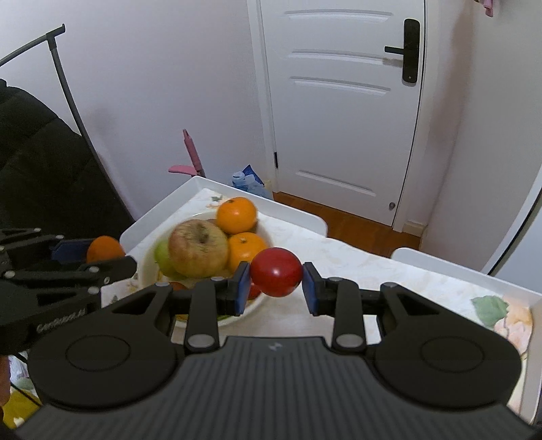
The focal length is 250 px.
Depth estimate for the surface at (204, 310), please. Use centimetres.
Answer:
7.4
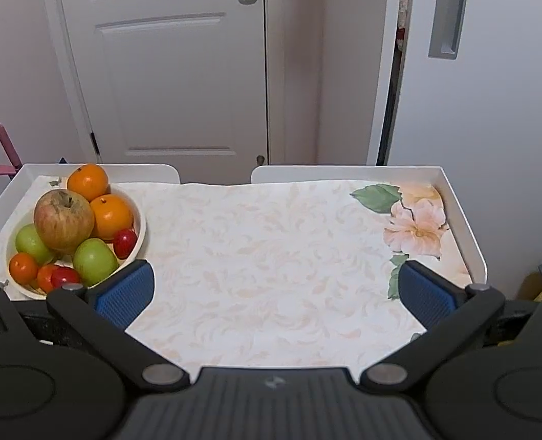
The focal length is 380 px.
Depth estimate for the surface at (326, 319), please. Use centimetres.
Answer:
38.7
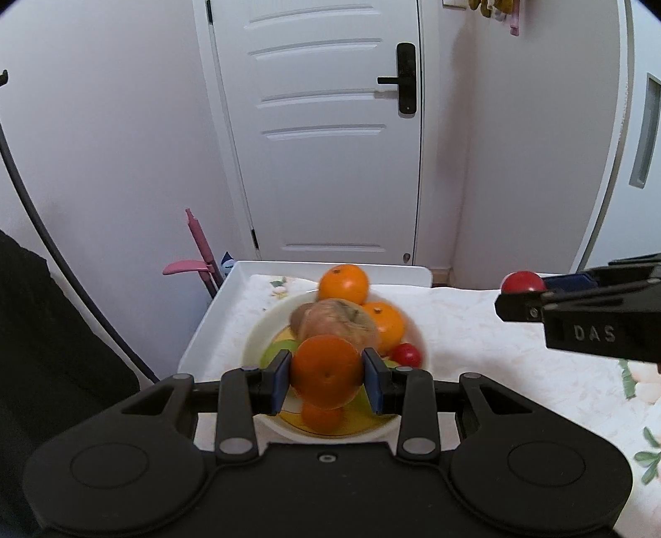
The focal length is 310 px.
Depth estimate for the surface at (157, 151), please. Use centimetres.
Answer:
81.9
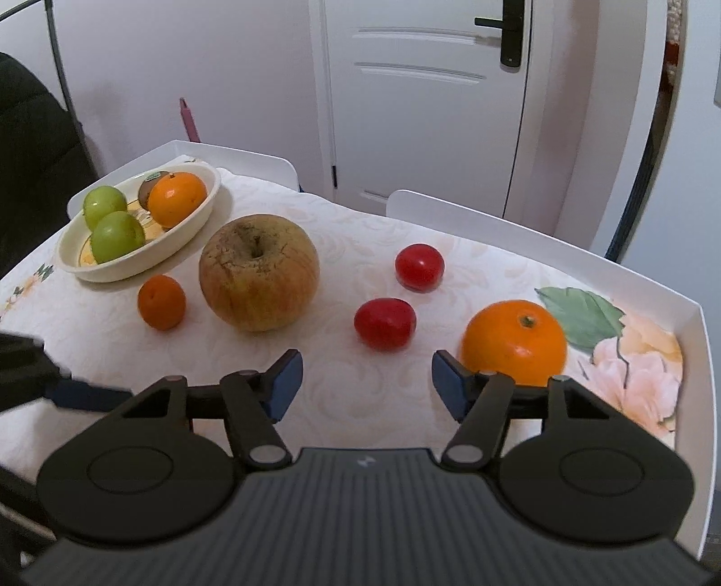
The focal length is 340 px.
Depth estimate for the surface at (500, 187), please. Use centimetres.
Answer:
107.0
